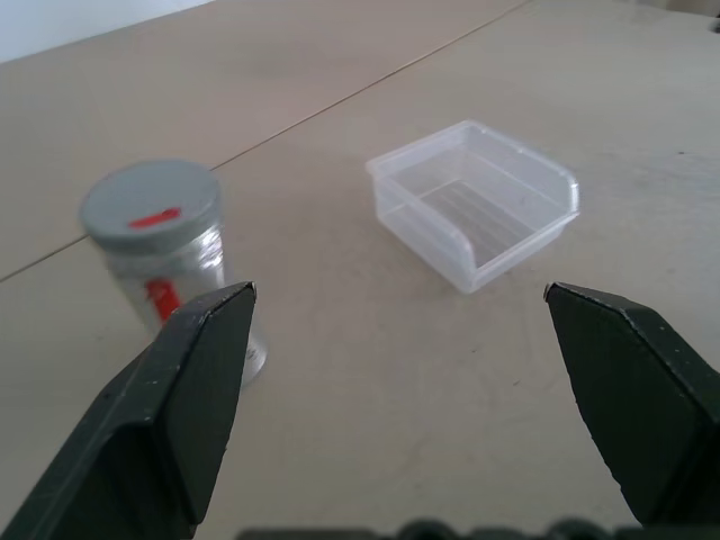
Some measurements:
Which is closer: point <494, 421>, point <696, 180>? Point <494, 421>.
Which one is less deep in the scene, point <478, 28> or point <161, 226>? Point <161, 226>.
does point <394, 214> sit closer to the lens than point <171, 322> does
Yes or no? No.
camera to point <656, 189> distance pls 13.3 inches.
